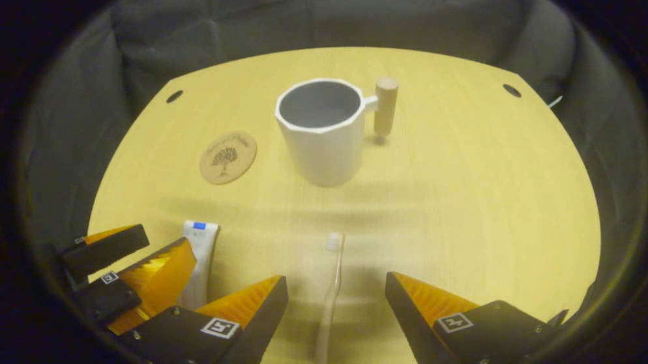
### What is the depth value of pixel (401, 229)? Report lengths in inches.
About 7.7in

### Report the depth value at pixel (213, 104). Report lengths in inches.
About 13.0in

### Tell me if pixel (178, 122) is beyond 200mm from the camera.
Yep

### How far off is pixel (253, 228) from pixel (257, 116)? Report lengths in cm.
About 18.9cm

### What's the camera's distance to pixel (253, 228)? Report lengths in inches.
About 8.3in

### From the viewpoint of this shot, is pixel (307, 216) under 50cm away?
Yep

